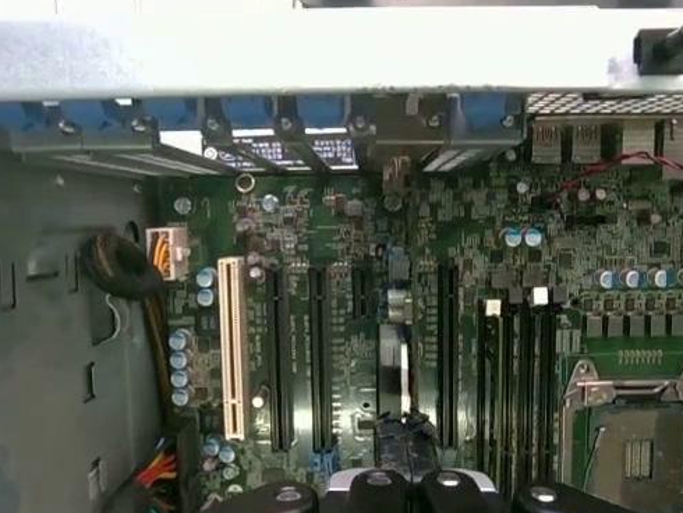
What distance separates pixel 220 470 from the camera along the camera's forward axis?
10.79 inches

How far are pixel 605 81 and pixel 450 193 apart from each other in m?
0.150

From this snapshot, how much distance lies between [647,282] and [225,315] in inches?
7.94

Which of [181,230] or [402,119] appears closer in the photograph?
[402,119]

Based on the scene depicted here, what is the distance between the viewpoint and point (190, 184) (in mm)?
265

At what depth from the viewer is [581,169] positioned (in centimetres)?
25.2

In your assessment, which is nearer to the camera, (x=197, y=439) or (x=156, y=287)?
(x=156, y=287)

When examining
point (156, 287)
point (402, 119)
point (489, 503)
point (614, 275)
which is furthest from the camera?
point (614, 275)

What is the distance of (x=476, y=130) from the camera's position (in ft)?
0.494

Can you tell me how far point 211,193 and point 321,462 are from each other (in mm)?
141

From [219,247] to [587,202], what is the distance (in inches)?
6.94

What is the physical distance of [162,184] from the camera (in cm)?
26.5

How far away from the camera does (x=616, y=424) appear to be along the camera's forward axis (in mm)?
260

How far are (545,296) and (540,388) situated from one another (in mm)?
51

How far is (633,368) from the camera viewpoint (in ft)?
0.850

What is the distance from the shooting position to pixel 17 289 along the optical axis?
6.84 inches

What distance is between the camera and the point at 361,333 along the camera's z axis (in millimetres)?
266

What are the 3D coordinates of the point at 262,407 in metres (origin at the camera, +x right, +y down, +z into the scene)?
(-0.038, 0.074, 0.270)

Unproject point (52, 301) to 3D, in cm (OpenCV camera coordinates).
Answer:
(-9.8, 1.5, 19.2)

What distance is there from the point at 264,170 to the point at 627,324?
18.7 centimetres

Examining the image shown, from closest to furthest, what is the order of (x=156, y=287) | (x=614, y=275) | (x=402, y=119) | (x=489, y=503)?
1. (x=489, y=503)
2. (x=402, y=119)
3. (x=156, y=287)
4. (x=614, y=275)

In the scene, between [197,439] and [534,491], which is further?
[197,439]

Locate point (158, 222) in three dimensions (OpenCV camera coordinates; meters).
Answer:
(-0.087, -0.016, 0.267)
